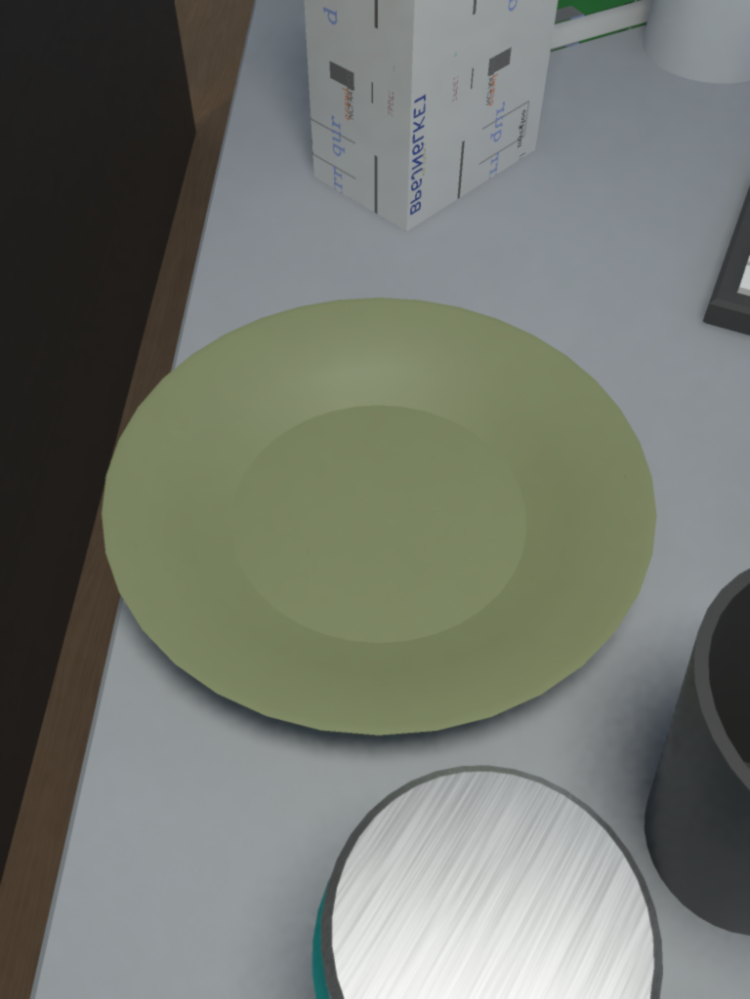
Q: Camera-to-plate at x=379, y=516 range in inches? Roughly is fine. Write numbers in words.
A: thirteen inches
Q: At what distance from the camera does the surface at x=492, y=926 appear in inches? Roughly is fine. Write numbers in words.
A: six inches
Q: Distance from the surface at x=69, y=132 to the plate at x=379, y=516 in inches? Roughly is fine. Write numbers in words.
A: forty-two inches
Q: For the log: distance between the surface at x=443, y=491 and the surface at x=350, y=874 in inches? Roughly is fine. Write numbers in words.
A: eight inches
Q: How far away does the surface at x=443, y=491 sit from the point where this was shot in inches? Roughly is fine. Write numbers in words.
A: thirteen inches
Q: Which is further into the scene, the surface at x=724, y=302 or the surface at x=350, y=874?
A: the surface at x=724, y=302
